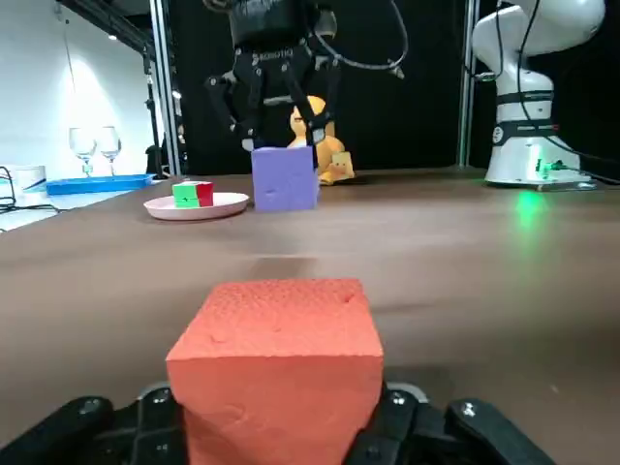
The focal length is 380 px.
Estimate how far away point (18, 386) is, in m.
0.196
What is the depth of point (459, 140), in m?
1.523
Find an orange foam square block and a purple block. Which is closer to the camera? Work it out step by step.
Orange foam square block: at (276, 365), depth ≈ 10.3 cm
Purple block: at (285, 174), depth ≈ 64.4 cm
Depths: 10.3 < 64.4
Answer: orange foam square block
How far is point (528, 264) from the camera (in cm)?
35.3
